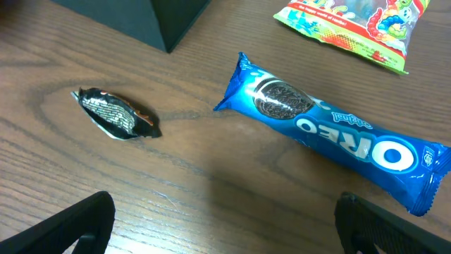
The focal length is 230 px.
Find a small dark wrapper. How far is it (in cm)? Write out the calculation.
Position in the image: (120, 120)
Endpoints: (71, 93), (152, 137)
Size in pixels = √((152 - 71)² + (137 - 93)²) = 92 px
Physical size ≈ 8.3 cm
Depth = focal length × physical size / size in pixels = 230 × 8.3 / 92 = 20.8 cm
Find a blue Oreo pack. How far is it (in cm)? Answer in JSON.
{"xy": [403, 161], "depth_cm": 16.2}
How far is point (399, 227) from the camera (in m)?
0.06
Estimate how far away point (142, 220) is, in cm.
18.6
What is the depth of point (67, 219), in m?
0.07
